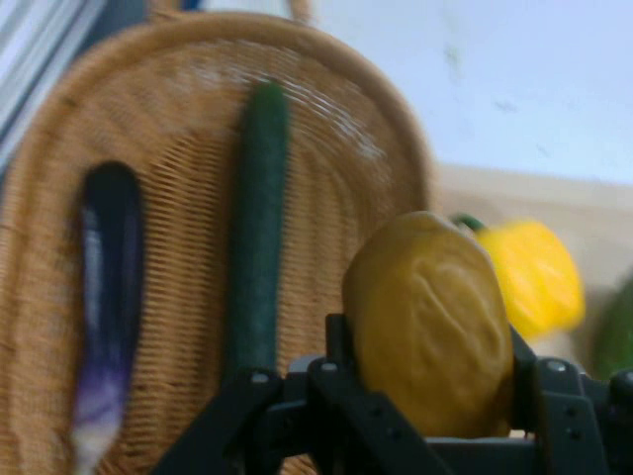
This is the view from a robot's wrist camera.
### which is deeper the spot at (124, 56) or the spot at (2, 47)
the spot at (2, 47)

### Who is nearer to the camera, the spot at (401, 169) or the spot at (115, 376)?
the spot at (115, 376)

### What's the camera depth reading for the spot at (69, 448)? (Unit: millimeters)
~354 millimeters

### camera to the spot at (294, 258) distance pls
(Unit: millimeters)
~416 millimeters

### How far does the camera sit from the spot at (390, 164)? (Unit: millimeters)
~420 millimeters

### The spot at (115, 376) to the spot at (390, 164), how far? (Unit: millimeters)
~226 millimeters

